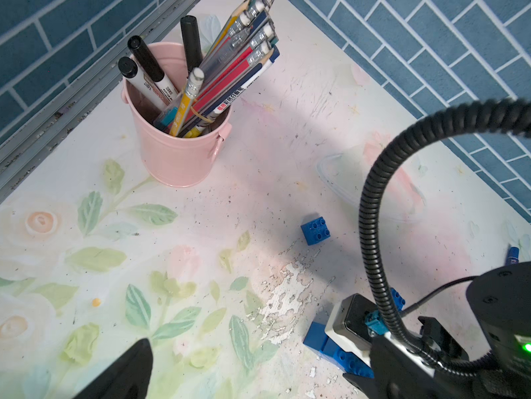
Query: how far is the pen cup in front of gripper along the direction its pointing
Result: 163 mm
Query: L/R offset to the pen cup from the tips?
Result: 84 mm to the left
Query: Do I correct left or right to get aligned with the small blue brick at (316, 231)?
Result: right
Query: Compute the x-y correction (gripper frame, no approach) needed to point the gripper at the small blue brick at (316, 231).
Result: 82 mm to the right and 88 mm down
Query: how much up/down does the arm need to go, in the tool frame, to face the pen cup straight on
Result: 31 mm up
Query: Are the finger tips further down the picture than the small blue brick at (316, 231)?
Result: yes
